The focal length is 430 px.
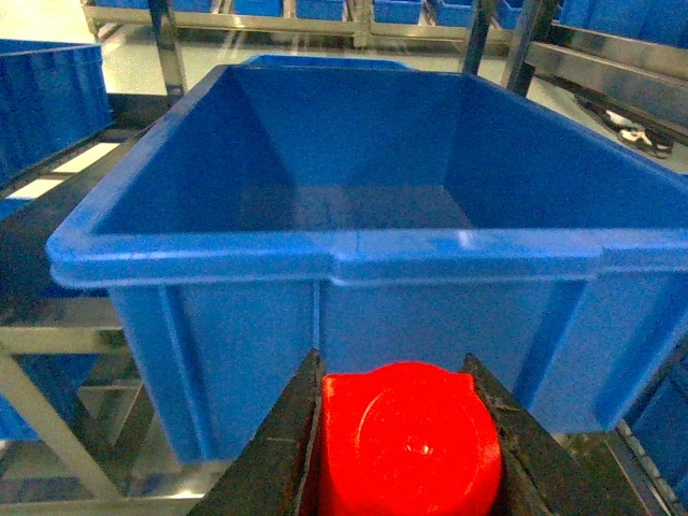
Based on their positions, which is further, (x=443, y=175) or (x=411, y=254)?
(x=443, y=175)

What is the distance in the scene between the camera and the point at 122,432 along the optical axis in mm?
690

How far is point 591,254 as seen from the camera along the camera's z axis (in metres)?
0.190

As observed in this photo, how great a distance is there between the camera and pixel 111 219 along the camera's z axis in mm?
203

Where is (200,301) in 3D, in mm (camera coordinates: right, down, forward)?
(-67, 16, 195)

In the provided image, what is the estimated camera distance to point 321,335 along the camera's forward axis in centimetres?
21.3

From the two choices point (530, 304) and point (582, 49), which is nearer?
point (530, 304)

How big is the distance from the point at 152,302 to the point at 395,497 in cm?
16.1

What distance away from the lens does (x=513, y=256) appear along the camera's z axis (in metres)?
0.185

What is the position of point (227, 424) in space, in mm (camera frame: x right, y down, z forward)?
(-72, 93, 253)

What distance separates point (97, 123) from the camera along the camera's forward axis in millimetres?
905

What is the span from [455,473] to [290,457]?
0.082ft

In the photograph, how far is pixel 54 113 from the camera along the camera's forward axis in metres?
0.766

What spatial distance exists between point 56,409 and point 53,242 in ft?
1.343

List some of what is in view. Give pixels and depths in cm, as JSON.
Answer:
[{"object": "red round-topped plastic block", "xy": [409, 445], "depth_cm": 6.7}]

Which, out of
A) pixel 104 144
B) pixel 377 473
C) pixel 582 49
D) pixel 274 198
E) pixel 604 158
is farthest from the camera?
pixel 104 144

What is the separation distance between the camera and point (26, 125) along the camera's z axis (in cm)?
69.1

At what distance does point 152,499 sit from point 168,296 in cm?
63.2
